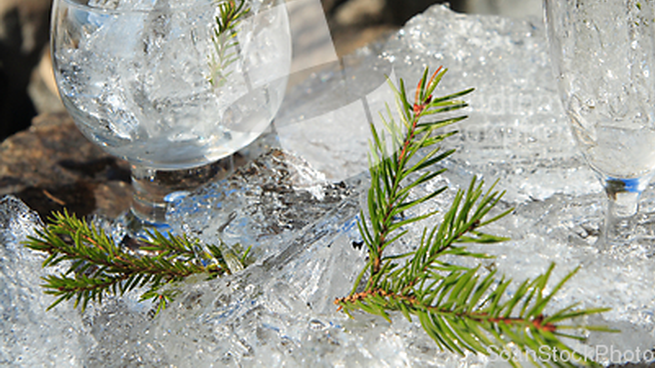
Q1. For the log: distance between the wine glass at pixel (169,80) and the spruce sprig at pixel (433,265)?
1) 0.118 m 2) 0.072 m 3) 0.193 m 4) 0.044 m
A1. 1)

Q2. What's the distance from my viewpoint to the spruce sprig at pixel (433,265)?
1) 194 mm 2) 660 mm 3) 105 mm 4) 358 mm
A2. 4)

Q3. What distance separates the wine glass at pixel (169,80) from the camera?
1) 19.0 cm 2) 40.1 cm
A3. 2)

